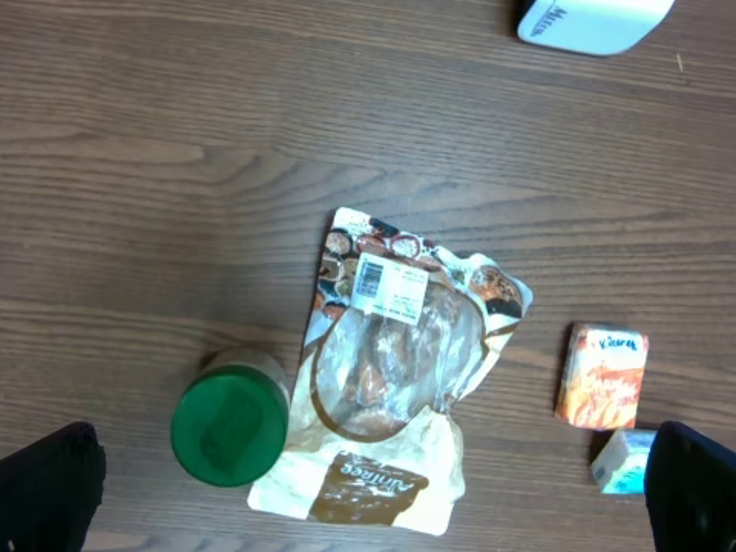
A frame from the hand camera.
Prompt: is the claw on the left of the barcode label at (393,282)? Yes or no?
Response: yes

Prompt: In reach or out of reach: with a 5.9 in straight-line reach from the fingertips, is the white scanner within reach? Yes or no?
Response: no

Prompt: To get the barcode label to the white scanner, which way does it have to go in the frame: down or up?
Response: up

